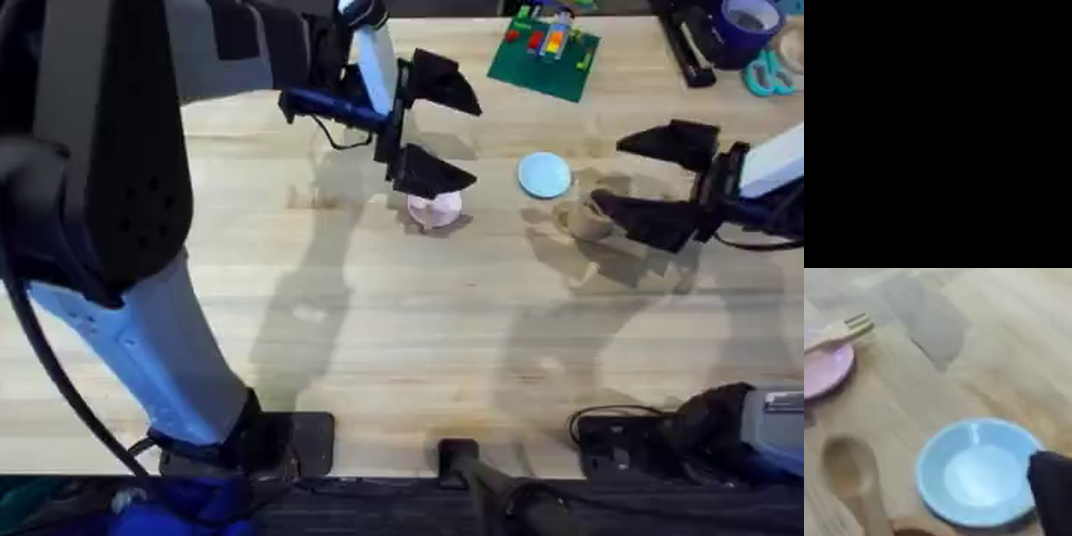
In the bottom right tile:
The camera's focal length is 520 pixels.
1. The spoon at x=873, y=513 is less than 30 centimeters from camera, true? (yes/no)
Yes
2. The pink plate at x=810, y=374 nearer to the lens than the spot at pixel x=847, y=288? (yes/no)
Yes
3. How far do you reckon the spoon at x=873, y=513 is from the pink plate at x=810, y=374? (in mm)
~201 millimeters
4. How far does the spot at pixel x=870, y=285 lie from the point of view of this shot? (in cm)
~49 centimeters
